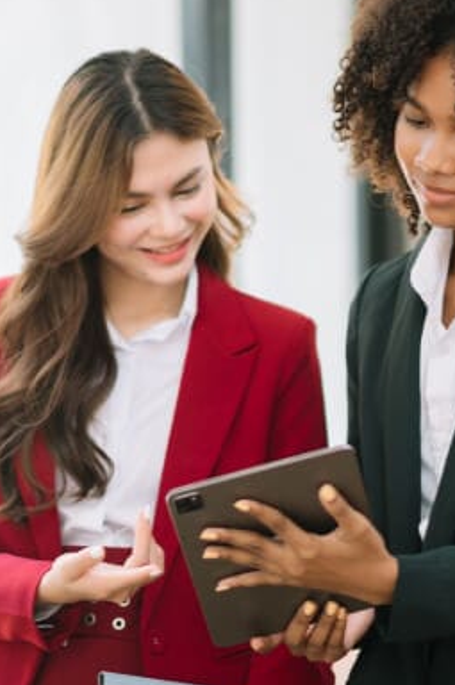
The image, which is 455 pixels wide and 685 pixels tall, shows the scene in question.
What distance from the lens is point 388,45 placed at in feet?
6.88

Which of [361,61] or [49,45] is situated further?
[49,45]

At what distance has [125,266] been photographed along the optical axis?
229cm

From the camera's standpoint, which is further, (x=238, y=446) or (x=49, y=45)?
(x=49, y=45)

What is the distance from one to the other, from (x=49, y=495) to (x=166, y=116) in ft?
1.36

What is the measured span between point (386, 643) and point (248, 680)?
0.19 m

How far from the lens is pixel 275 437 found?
7.38 ft

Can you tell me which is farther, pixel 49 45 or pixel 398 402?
pixel 49 45

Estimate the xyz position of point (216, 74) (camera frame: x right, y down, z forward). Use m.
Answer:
(-0.02, -0.54, 4.29)

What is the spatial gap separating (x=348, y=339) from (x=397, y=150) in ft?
0.69

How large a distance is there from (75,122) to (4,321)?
22 centimetres

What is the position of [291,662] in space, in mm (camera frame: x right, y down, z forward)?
(65, 324, 2185)

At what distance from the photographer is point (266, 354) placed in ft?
7.35

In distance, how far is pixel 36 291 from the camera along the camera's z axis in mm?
2280

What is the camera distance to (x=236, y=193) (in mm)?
2457

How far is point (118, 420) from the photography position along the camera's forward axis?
225cm

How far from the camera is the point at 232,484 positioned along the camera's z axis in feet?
6.27

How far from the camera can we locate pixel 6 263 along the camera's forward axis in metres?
3.70

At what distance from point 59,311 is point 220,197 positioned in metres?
0.25

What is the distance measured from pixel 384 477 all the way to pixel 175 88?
494 millimetres

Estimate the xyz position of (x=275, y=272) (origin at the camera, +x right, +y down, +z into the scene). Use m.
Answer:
(0.11, -0.16, 4.74)
